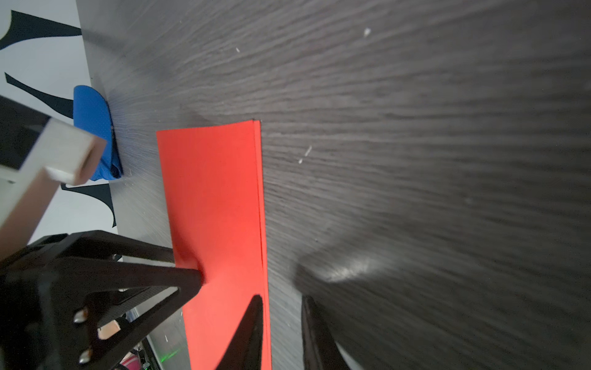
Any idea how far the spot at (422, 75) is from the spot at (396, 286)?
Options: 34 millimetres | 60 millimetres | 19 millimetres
60 millimetres
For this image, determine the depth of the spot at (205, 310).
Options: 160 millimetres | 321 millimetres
160 millimetres
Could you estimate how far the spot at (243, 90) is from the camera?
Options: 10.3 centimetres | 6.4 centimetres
10.3 centimetres
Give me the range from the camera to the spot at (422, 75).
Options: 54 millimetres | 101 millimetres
54 millimetres
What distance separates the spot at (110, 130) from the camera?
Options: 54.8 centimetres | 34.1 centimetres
34.1 centimetres
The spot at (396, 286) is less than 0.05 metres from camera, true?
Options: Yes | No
No
